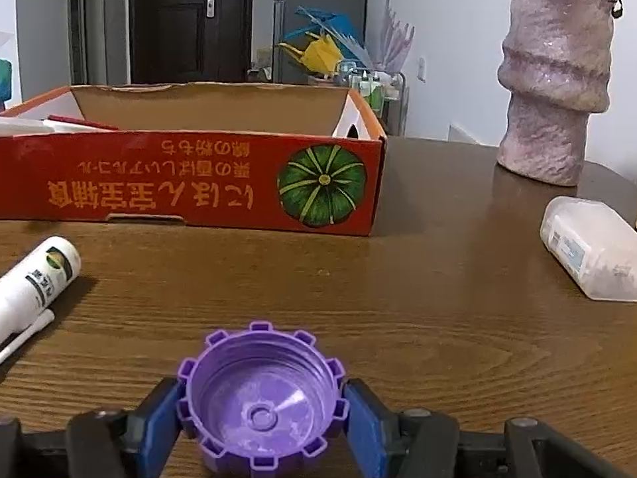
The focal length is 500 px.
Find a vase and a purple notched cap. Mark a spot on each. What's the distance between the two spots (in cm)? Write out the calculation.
Vase: at (557, 74), depth ≈ 43.1 cm
Purple notched cap: at (260, 402), depth ≈ 14.6 cm
Gap across the image ≈ 40.6 cm
Depth gap = 43.1 - 14.6 = 28.5 cm
Total distance = sqrt(gap across the image^2 + depth gap^2) = sqrt(40.6^2 + 28.5^2) = 49.6 cm
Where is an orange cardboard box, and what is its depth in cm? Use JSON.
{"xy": [170, 187], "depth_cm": 34.3}
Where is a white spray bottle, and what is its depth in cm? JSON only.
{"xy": [24, 303], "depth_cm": 23.2}
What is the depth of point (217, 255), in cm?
32.2
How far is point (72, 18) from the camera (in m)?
3.210
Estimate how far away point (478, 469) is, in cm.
8.9
